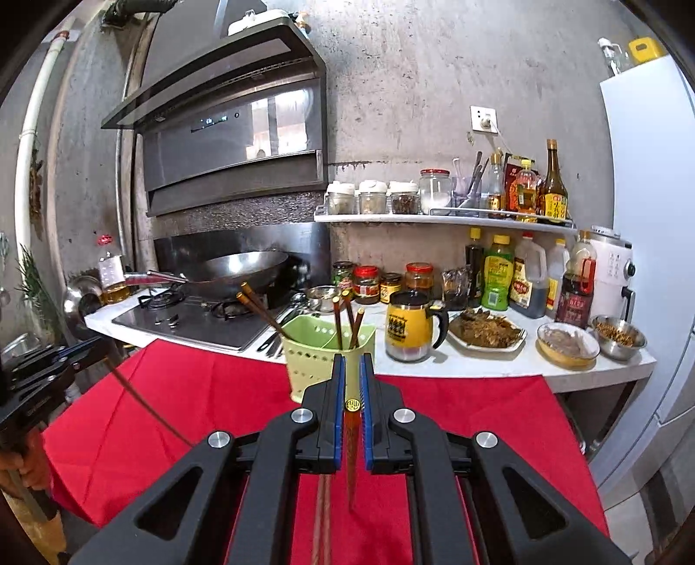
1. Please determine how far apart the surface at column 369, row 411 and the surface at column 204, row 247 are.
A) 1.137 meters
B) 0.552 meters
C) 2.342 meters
A
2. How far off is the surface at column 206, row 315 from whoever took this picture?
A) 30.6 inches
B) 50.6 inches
A
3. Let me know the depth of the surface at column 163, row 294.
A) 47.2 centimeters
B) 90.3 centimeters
B
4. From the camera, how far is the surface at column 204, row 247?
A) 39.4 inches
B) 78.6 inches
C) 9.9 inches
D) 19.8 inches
A
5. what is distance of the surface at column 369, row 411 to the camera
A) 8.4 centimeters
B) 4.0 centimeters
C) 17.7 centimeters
A
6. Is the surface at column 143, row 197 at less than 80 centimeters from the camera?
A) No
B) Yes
A
